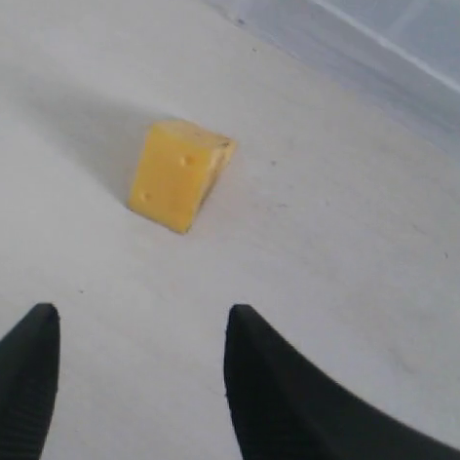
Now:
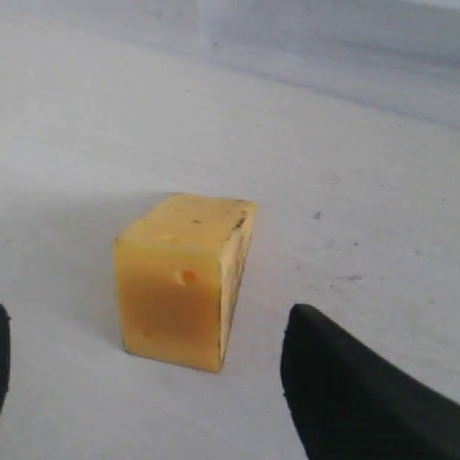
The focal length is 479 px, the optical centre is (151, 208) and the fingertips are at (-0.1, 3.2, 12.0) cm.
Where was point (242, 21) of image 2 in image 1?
[266, 11]
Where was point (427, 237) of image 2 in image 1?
[336, 196]
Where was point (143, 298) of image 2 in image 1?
[154, 170]
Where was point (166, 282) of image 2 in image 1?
[173, 161]
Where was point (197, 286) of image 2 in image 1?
[192, 168]
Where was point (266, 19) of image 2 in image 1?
[285, 15]
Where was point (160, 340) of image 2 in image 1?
[154, 203]
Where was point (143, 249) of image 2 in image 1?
[166, 134]
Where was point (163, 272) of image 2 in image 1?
[174, 154]
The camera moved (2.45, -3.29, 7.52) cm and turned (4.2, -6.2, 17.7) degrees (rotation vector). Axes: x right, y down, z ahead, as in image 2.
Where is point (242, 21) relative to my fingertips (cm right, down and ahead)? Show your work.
Match in image 1: (266, 11)
Lens distortion: small, but the shift is too small to rely on once the turn is undone
Depth by eye: about 25.0 cm
Right of the camera: about 4.7 cm
Down from the camera: about -9.6 cm
From the fingertips = (right, down, depth) - fingertips = (4.7, -9.6, 25.0) - (-0.1, 3.2, 12.0) = (4.8, -12.8, 13.0) cm
Between the fingers? no
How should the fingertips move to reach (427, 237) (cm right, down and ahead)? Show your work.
Match in image 1: (336, 196)
Lens distortion: small
Corrected for the turn = (336, 196) rotated by (-4.2, 6.2, -17.7) degrees = (389, 164)
Shift in y = 164 - 237 = -73 px
Pixels from centre = 164 - 208 = -44 px
Depth = (focal length * move down - pixels from centre * move ahead) / shift = (479 * (-3.29) - (-44) * 7.52) / (-73) = (-1575.91 - (-330.88)) / (-73) = -1245.03 / (-73) = 17.1 cm
Right of the camera: about 9.7 cm
Down from the camera: about 1.0 cm
From the fingertips = (right, down, depth) - fingertips = (9.7, 1.0, 17.1) - (-0.1, 3.2, 12.0) = (9.8, -2.2, 5.1) cm
Between the fingers? no
